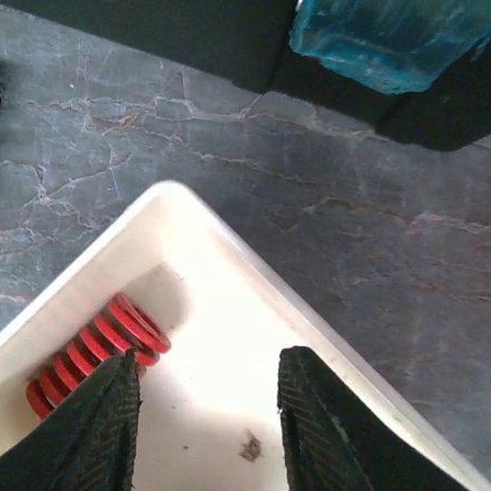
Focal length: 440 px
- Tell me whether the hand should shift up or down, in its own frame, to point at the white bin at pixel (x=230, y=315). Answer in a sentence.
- It's down in the gripper's frame.
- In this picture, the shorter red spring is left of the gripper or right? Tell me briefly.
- My answer: left.
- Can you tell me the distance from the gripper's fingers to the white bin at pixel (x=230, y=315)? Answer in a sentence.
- It's 9.4 centimeters.
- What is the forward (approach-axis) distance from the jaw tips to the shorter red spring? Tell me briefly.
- Still 6.1 centimeters.
